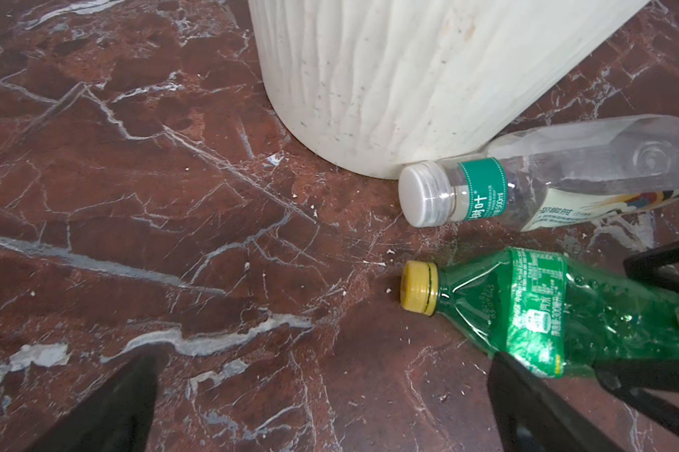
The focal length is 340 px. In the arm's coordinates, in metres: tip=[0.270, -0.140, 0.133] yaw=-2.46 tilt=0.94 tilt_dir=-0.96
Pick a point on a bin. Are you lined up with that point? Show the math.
Bin: at (440, 16)
Spot straight below the gripper: (298, 370)
Gap right in the picture ≈ 0.043 m
Gap up in the picture ≈ 0.112 m
Picture right, in the arm's axes = (cos(yaw), sin(yaw)) = (cos(-2.46), sin(-2.46)) = (-0.777, -0.630)
Picture up, in the arm's axes = (-sin(yaw), cos(yaw)) = (0.630, -0.777)
Move = gap right × picture right + gap up × picture up = 0.043 × (-0.777, -0.630) + 0.112 × (0.630, -0.777) = (0.037, -0.114) m
New position = tip + move = (0.270, -0.140) + (0.037, -0.114) = (0.307, -0.254) m
Distance to move = √(0.037² + (-0.114)²) = 0.120 m
Lined up (within 0.02 m)? 0.120 ≥ 0.02, so no
